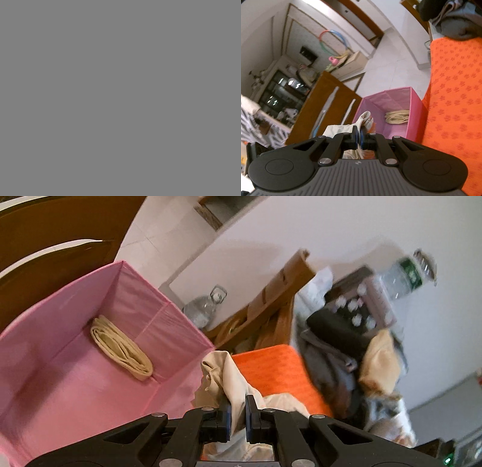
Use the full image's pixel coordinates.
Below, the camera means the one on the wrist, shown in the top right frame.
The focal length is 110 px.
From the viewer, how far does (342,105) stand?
23.87 inches

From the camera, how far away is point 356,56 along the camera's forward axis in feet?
8.263

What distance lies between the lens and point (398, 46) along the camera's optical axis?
6.354 feet

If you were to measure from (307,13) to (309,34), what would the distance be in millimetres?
719

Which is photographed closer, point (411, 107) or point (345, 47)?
point (411, 107)

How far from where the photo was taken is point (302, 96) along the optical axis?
14.197ft

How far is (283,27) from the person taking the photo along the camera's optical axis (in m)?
2.321

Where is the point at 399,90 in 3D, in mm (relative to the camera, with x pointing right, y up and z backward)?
(165, 47, -444)

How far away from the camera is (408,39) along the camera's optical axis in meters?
0.927

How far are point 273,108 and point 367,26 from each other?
469.0 cm

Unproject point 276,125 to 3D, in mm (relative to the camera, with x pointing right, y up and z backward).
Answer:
(-1369, -397, -1430)

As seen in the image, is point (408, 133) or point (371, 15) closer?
point (408, 133)

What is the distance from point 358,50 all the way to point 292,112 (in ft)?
8.011

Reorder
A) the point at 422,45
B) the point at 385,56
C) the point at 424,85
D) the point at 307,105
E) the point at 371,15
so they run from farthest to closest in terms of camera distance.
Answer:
the point at 371,15 > the point at 385,56 > the point at 424,85 > the point at 422,45 > the point at 307,105

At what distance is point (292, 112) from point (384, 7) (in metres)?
3.109

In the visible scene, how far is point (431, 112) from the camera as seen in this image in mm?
188

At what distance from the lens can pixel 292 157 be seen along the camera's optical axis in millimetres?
49
